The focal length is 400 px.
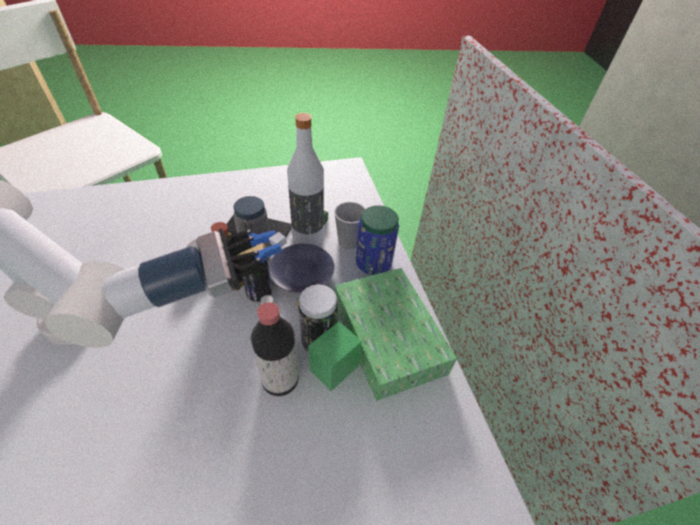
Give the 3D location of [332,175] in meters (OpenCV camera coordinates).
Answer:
(-0.050, -0.242, 1.125)

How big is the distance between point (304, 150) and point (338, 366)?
406mm

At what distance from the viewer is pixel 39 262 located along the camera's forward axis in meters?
0.523

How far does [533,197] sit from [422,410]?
0.496m

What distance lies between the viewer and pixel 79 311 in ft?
1.590

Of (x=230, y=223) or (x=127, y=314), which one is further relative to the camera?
(x=230, y=223)

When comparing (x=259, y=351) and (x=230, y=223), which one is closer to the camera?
(x=259, y=351)

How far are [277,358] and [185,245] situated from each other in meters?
0.457

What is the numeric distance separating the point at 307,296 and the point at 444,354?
254mm

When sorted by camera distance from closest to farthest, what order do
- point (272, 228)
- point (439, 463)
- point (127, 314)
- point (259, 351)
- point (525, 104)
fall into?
point (127, 314)
point (259, 351)
point (439, 463)
point (525, 104)
point (272, 228)

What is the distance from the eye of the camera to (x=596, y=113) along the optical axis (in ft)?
5.098

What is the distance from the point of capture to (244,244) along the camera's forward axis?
0.577 meters

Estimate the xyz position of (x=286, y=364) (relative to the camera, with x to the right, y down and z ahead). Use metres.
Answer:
(-0.098, 0.157, 0.624)

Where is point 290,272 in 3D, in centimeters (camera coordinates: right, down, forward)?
(-13.0, 2.2, 87.5)

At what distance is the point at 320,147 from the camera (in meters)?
2.332

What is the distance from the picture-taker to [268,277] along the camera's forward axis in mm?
790

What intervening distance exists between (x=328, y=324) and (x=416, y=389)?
7.77 inches

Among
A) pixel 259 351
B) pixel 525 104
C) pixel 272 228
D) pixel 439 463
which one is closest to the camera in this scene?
pixel 259 351

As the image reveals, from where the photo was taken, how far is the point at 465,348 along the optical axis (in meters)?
1.267

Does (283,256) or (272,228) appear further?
(272,228)

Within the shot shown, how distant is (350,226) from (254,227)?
0.202 meters

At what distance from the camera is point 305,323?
680mm

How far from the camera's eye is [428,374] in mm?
696
